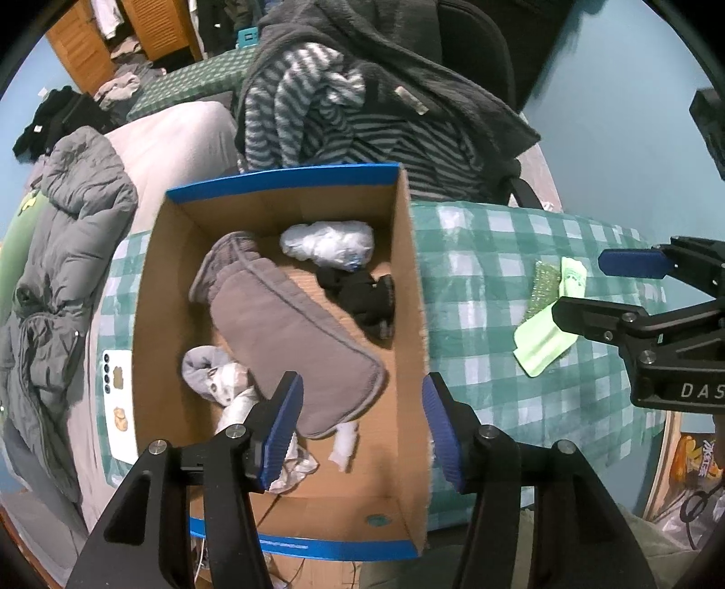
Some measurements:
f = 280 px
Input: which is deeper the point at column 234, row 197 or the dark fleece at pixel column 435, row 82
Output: dark fleece at pixel column 435, row 82
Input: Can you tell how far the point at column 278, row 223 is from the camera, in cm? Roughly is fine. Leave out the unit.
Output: 28
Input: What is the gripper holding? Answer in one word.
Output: Nothing
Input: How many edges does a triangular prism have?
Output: Nine edges
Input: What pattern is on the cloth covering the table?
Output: It has a green and white checked pattern.
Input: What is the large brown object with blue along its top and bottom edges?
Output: It is an open cardboard box.
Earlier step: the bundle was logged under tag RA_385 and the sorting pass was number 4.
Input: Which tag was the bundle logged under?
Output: RA_385
